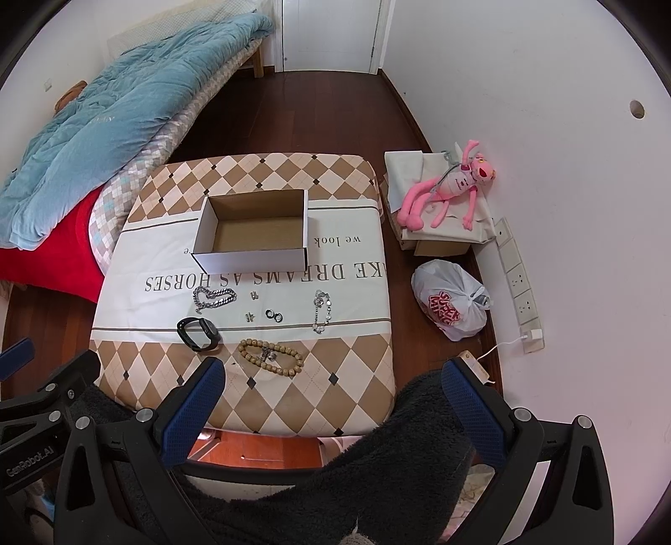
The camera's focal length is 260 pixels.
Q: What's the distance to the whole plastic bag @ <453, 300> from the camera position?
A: I'd estimate 71 centimeters.
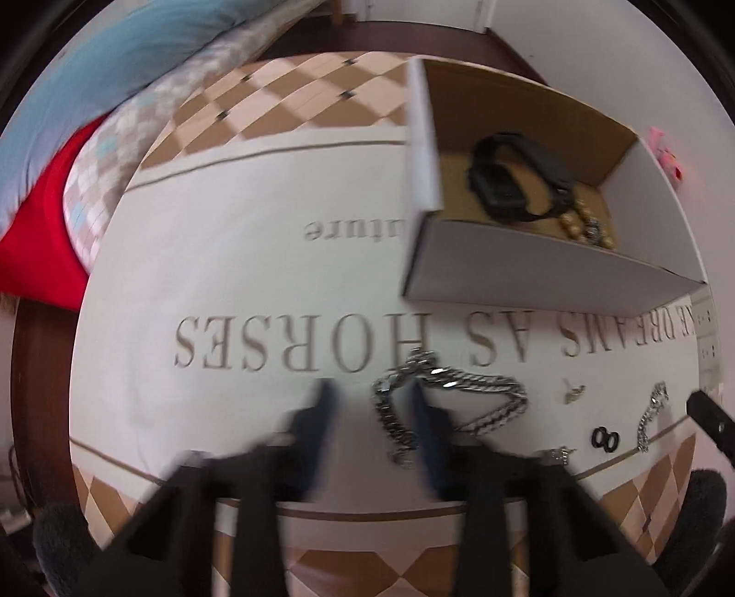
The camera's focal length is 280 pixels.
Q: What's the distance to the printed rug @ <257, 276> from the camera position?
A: I'd estimate 15 centimeters.
